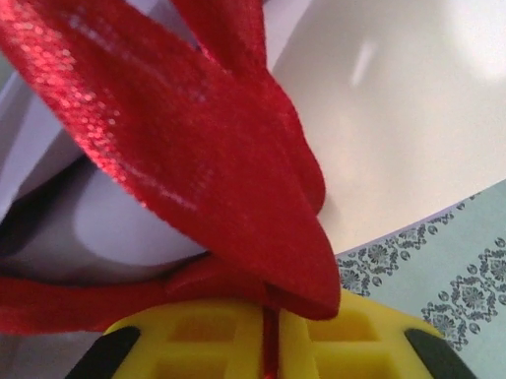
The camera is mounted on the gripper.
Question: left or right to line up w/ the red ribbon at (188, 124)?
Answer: Left

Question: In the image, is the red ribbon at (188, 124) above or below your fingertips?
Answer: Above

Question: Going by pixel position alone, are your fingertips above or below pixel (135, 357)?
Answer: Above

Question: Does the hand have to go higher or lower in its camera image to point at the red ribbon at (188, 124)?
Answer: Up

